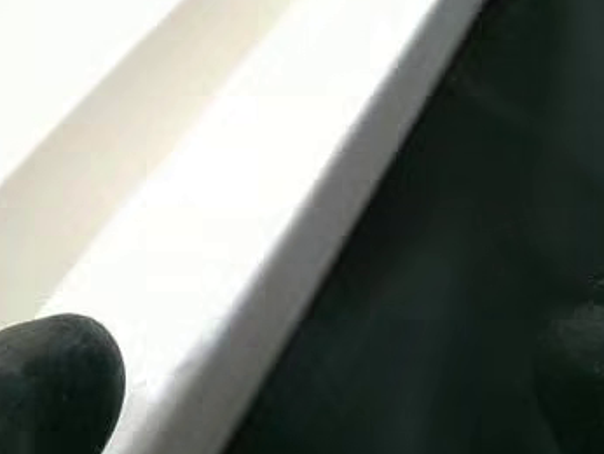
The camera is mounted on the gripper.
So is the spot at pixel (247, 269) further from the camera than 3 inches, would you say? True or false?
true
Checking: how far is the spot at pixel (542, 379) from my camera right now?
101 millimeters
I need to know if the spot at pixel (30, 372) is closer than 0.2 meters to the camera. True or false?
true
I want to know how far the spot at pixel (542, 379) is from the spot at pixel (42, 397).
67 millimeters
